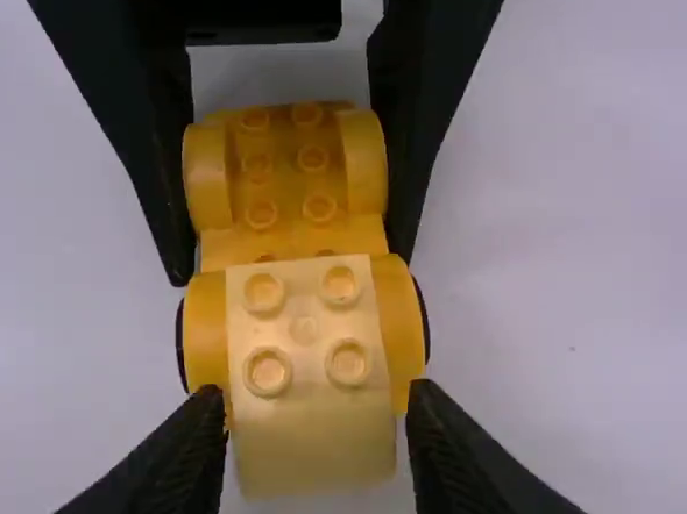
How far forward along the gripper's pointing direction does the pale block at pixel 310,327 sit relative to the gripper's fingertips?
1.1 centimeters
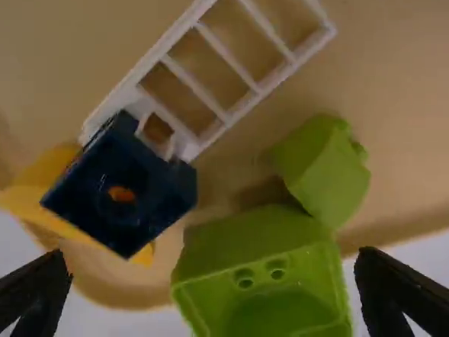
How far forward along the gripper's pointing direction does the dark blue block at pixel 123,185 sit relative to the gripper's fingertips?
0.7 centimeters
